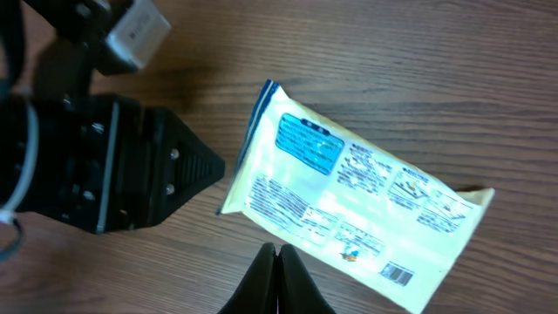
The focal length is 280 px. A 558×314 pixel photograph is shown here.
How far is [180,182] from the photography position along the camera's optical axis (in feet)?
0.59

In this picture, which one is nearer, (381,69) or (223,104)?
(381,69)

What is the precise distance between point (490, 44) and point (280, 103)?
0.631ft

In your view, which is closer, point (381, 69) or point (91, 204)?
point (91, 204)

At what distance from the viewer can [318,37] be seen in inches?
10.64

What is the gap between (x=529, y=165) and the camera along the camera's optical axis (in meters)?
0.25

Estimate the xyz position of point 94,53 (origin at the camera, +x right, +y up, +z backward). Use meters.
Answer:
(-0.097, 0.054, -0.149)

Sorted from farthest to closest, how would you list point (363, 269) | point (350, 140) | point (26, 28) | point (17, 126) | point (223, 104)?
point (26, 28) → point (223, 104) → point (363, 269) → point (350, 140) → point (17, 126)

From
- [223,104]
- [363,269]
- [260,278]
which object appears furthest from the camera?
[223,104]

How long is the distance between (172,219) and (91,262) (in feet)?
0.40

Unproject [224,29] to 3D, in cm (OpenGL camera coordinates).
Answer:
(-5.2, 12.8, -28.5)

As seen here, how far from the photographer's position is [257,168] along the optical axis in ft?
0.86

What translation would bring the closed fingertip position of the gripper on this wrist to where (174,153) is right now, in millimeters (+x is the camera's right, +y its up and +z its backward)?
(-61, 36, -76)

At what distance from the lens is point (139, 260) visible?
12.72 inches

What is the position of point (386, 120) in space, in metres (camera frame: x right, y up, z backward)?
(0.104, 0.033, -0.266)

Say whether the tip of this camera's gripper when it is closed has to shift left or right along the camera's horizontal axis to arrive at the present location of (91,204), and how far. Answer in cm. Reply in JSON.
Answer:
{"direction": "left", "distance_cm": 8.8}

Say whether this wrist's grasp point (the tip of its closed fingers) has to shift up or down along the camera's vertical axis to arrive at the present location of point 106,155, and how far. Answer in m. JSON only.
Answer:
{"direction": "up", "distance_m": 0.035}

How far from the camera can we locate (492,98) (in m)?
0.25

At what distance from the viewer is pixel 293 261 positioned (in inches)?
3.07

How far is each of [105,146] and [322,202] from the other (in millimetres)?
176

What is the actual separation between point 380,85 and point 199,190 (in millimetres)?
188

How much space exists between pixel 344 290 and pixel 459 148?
0.18 m

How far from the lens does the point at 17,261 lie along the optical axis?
35.3cm

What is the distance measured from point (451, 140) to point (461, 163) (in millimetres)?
23

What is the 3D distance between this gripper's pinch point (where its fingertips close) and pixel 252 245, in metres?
0.21

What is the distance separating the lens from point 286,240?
0.893 feet

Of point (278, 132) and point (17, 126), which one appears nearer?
point (17, 126)
